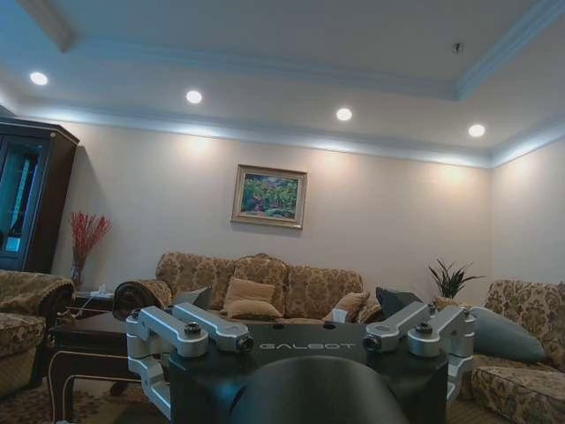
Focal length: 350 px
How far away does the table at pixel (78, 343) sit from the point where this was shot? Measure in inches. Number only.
59.1
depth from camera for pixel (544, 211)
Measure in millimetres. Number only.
3307
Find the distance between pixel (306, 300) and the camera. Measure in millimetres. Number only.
3384
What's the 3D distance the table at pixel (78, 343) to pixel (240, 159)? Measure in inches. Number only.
109.9
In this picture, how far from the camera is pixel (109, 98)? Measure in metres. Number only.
3.766
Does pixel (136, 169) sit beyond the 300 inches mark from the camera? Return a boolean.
false
